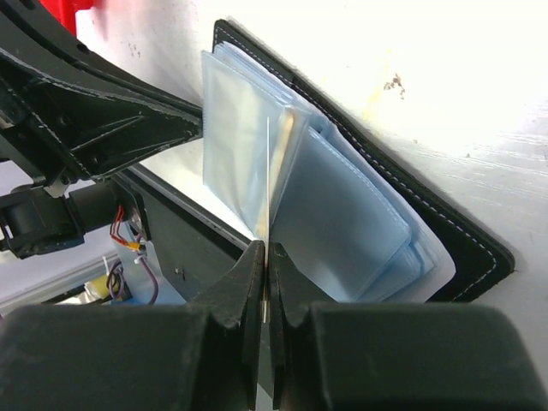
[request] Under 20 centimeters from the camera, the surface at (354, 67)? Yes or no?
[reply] yes
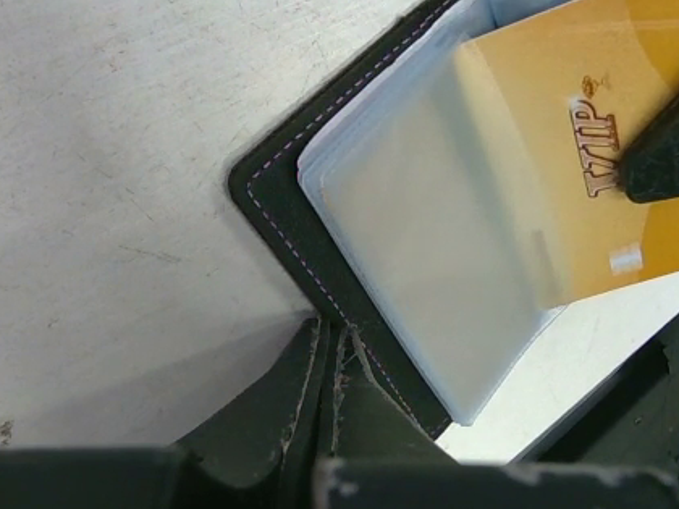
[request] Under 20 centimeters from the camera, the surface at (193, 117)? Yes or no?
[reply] yes
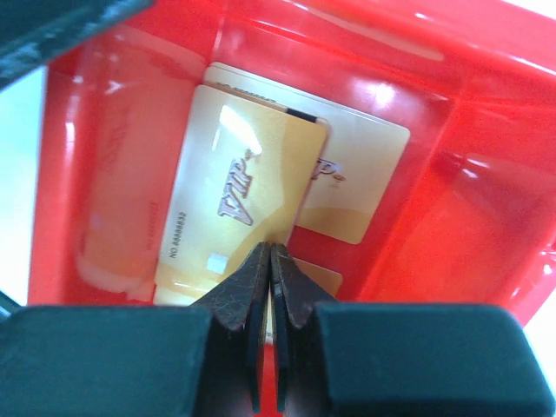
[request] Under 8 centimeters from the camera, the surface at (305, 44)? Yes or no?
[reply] no
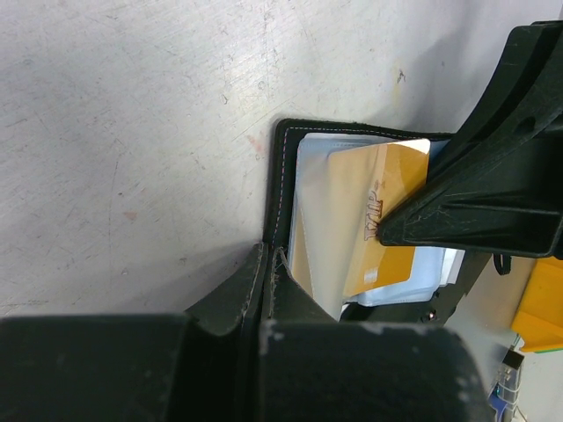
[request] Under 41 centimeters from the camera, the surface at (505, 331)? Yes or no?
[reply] no
